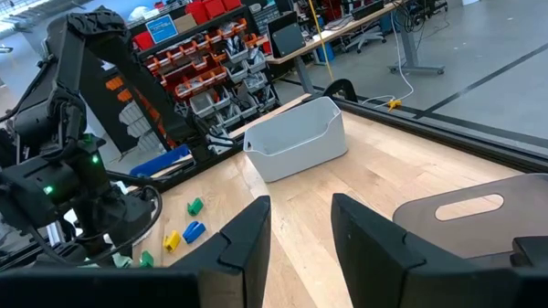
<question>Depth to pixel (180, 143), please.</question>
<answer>Its depth is about 0.74m.</answer>
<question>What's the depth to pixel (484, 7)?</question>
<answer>The depth is 3.94m.</answer>
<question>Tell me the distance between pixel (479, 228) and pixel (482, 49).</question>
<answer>The distance is about 3.32m.</answer>
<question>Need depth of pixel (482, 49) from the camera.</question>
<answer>Its depth is about 2.84m.</answer>
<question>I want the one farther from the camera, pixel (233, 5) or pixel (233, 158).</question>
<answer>Pixel (233, 5) is further.</answer>
